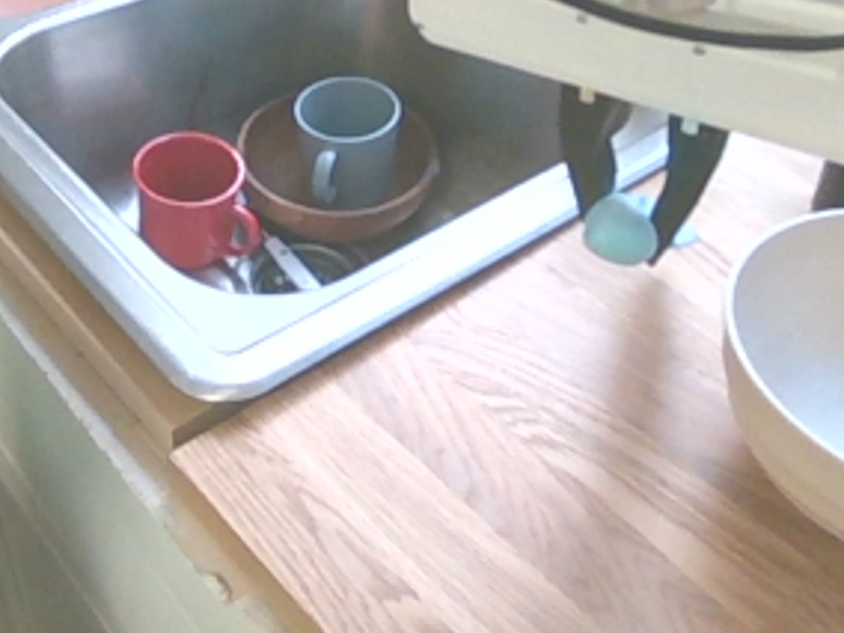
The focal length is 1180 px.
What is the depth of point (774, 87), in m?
0.408
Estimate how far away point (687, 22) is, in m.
0.414
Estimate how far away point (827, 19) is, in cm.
37.8
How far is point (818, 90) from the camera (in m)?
0.398
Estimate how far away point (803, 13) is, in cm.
38.1
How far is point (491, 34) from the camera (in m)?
0.470
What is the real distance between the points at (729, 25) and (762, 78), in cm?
2.2
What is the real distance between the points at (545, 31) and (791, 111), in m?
0.093
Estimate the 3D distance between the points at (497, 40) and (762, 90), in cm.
10.3
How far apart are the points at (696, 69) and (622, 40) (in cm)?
2.9
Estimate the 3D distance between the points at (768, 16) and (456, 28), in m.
0.126
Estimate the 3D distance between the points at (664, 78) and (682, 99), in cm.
1.1
